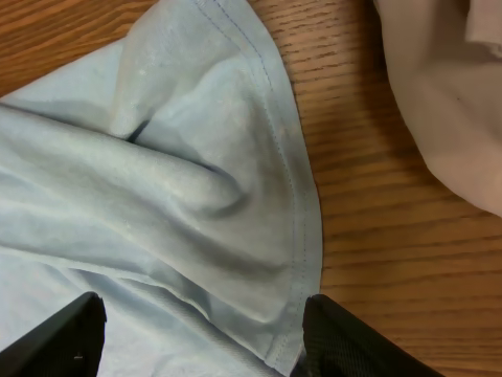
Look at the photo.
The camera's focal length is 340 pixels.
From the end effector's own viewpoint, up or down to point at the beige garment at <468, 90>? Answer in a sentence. Head up to aim at the beige garment at <468, 90>.
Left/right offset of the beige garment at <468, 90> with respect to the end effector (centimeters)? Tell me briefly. Approximately 8.2 cm to the right.
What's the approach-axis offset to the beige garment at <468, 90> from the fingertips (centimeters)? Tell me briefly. Roughly 3.6 cm.
